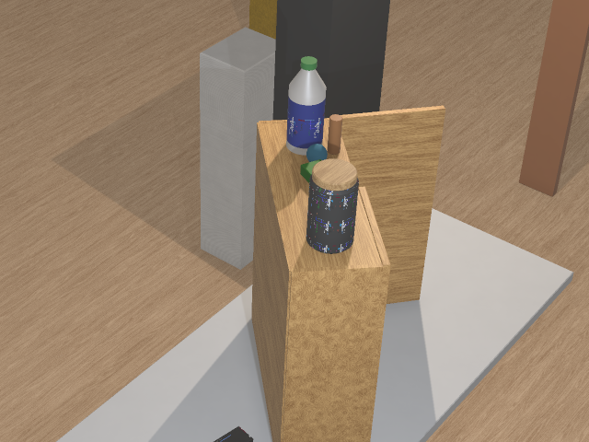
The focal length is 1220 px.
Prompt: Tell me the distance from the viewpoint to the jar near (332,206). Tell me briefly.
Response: 2.02 m, roughly.

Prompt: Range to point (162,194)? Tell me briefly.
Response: Roughly 4.54 m from the viewpoint.

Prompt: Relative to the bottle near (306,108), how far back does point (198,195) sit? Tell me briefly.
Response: That's about 2.28 m.

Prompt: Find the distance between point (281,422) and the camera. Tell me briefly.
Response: 2.27 m from the camera.

